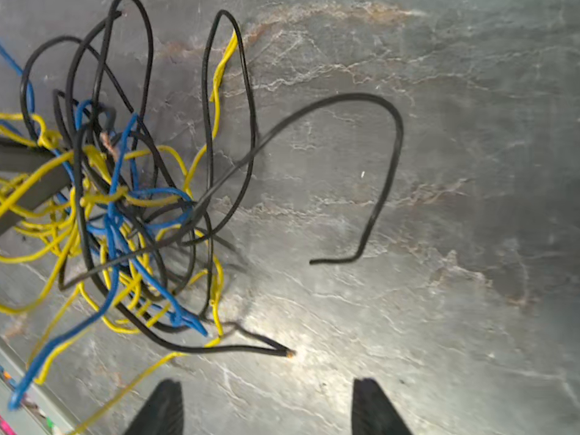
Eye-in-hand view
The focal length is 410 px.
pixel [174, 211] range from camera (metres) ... 0.236
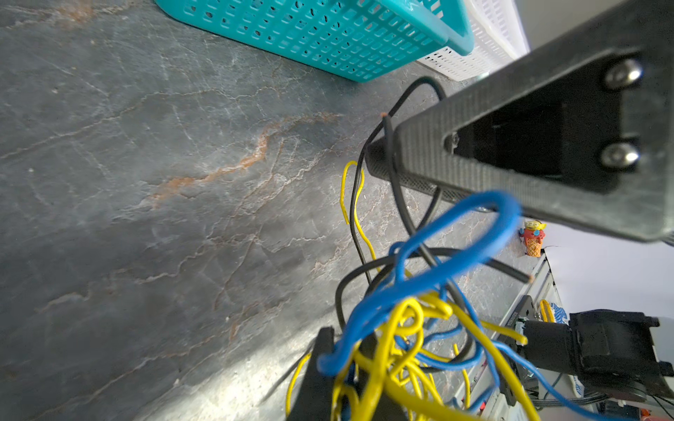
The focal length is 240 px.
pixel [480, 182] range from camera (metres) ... 0.075
